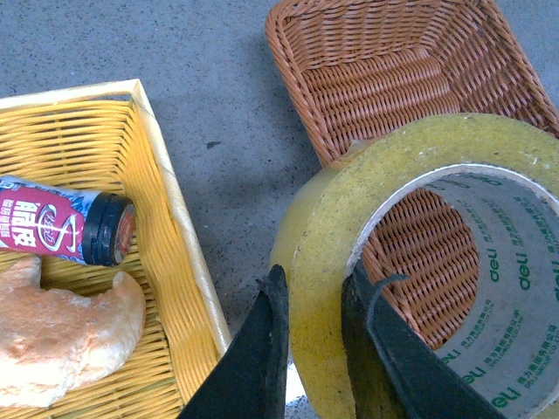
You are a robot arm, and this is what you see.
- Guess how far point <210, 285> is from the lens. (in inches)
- 8.1 in
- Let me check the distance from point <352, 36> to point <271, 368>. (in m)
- 0.349 m
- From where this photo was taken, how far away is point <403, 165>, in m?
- 0.096 m
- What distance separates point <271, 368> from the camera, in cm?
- 6.5 cm
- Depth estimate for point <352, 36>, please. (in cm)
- 33.9 cm
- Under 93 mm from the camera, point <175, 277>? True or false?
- false
